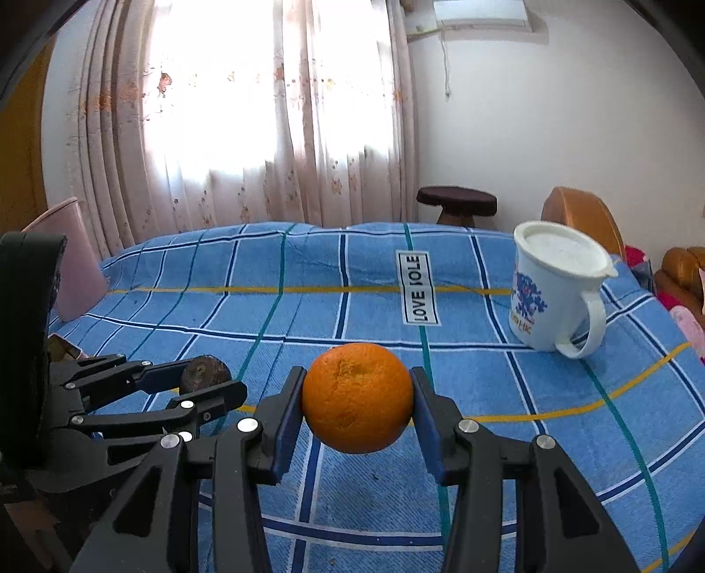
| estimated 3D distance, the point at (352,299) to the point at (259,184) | 46.5 in |
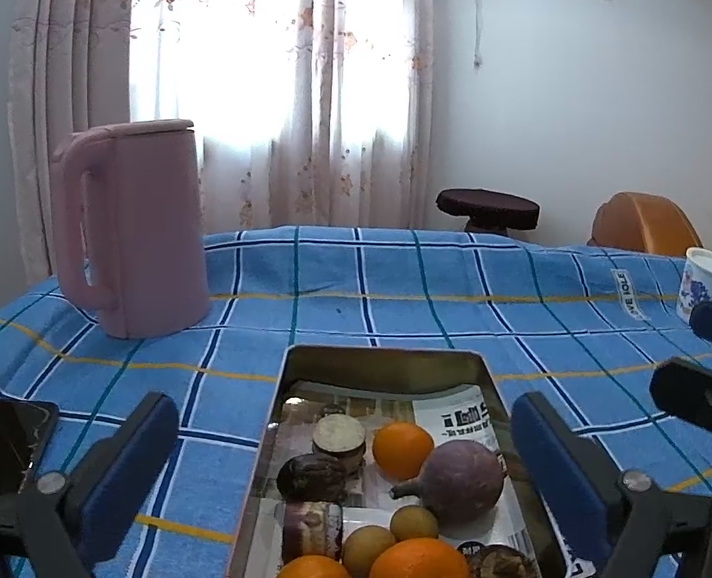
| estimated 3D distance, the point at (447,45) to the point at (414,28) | 16.2 in |
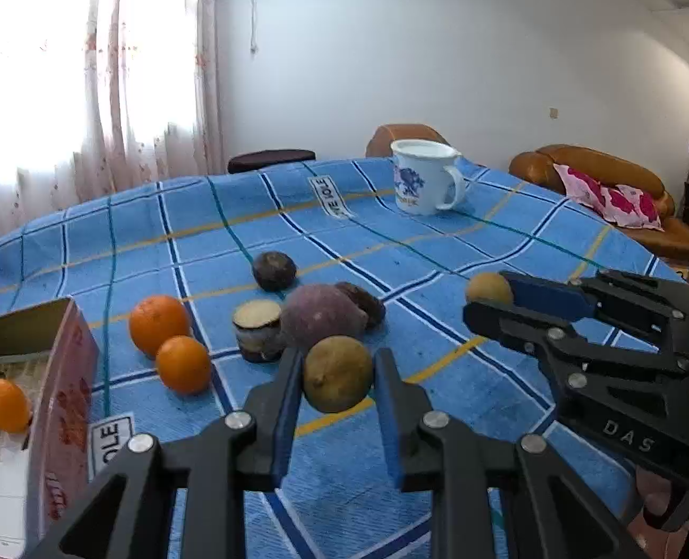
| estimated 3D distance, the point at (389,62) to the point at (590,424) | 103.5 in |
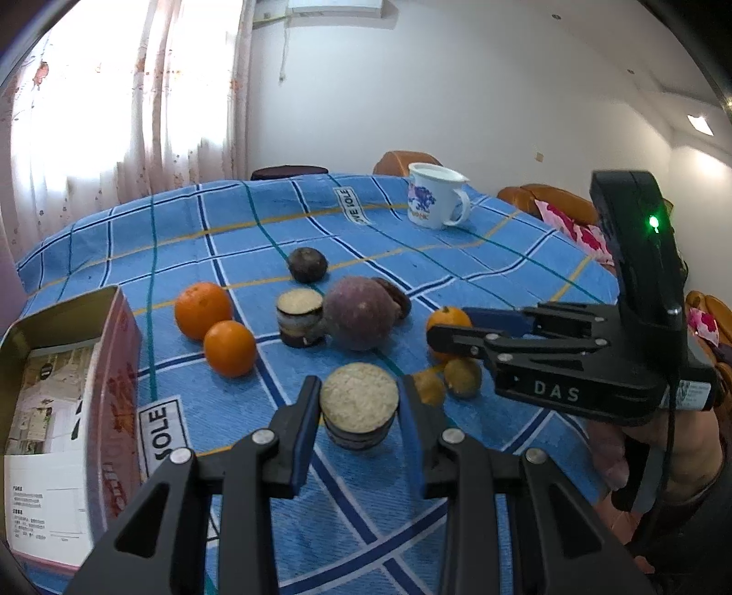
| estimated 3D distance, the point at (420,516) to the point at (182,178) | 73.1 in |
